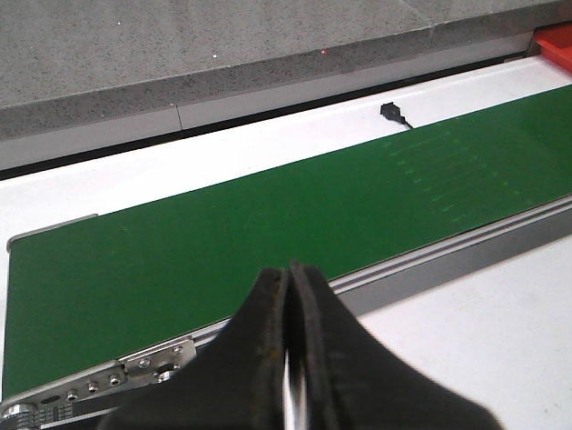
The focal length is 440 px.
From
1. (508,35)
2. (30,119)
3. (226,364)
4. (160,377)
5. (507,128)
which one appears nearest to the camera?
(226,364)

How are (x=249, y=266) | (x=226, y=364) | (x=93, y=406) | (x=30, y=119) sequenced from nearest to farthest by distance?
(x=226, y=364) < (x=93, y=406) < (x=249, y=266) < (x=30, y=119)

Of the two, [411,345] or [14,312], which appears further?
[411,345]

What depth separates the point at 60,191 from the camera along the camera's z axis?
54.4 cm

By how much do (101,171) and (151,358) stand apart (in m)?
0.319

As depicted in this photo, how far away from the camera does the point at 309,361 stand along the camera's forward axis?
8.0 cm

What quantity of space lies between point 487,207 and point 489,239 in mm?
29

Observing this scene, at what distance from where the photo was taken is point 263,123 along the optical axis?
632 millimetres

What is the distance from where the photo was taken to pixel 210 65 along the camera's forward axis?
55.6 cm

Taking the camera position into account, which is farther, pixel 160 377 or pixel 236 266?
pixel 236 266

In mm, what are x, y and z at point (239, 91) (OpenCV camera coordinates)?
(-62, -165, 589)

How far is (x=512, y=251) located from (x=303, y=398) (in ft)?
1.382

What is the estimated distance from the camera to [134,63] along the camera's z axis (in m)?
0.565

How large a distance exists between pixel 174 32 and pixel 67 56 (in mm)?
146

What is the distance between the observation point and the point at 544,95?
530 millimetres

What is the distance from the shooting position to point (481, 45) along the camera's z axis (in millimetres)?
693

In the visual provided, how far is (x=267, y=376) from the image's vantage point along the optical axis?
2.74 inches

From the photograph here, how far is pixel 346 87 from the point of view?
65.5 cm

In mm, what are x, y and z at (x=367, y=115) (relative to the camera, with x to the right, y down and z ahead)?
(117, -143, 637)

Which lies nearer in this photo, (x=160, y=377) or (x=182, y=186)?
(x=160, y=377)

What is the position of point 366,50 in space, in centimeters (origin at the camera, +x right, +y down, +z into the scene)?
(11.1, -22.6, 60.6)

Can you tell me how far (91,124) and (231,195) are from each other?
0.809ft

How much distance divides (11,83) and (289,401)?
577 millimetres
